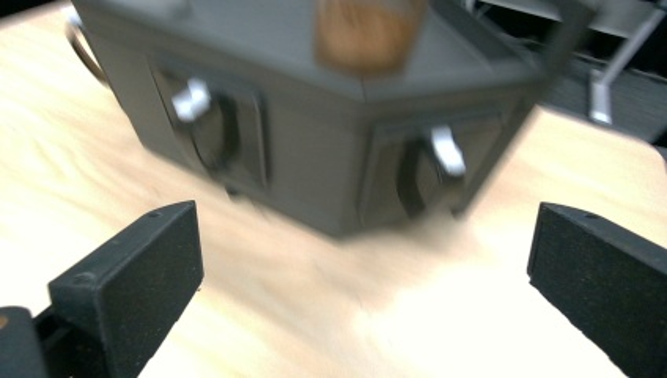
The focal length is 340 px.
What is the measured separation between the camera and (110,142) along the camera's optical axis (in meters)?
0.32

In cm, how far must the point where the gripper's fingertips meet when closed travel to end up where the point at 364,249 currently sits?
16.8

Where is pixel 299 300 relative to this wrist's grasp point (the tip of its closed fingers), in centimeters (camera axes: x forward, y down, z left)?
(13.0, 7.2, 3.2)

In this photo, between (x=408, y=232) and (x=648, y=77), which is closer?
(x=408, y=232)

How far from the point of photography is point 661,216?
1.045ft

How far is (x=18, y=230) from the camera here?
24.5 centimetres

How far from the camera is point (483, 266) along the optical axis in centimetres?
27.4

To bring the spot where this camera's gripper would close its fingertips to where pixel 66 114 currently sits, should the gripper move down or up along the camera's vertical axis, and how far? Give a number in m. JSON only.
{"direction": "up", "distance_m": 0.081}

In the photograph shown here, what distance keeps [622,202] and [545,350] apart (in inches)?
7.46

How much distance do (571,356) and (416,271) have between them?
4.58 inches

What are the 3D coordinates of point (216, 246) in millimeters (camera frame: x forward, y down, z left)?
(262, 44, 89)

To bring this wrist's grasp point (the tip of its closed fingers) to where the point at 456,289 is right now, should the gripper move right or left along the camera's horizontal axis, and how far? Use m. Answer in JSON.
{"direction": "right", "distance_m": 0.085}

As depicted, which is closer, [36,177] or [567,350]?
[567,350]

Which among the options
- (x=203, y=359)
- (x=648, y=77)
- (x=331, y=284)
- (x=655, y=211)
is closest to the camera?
(x=203, y=359)

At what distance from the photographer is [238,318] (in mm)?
229

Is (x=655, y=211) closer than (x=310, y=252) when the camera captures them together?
No

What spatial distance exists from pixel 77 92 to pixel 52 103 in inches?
1.06

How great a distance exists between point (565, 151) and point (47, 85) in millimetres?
571

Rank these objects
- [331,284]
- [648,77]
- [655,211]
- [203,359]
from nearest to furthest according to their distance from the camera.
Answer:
1. [203,359]
2. [331,284]
3. [655,211]
4. [648,77]

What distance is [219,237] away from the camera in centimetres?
26.8

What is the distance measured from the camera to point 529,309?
0.25 metres

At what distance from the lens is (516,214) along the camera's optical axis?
1.023 feet

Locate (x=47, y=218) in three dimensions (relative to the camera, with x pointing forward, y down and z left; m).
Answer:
(0.254, 0.022, 0.214)

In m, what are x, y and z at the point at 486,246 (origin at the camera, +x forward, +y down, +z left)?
(0.287, 0.049, -0.129)

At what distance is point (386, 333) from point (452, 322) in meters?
0.05

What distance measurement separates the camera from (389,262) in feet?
0.88

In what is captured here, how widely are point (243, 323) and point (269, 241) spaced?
2.56 inches
